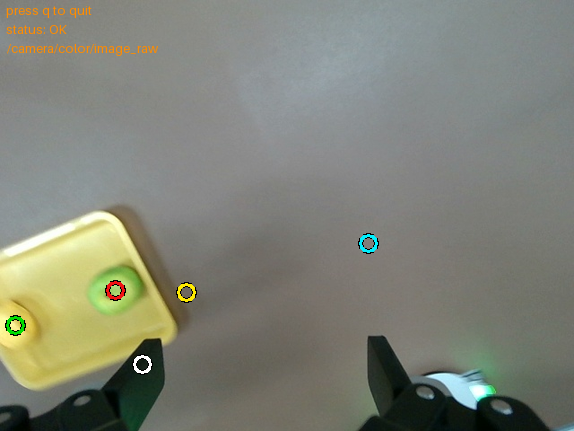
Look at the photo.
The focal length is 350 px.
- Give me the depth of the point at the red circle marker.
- 56.7cm
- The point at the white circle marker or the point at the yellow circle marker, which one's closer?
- The point at the white circle marker
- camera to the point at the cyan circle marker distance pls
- 61.3cm
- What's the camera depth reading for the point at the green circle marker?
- 61.2cm
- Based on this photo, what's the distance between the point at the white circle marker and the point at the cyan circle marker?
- 52.4cm
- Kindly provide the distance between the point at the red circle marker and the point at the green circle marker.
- 21.8cm
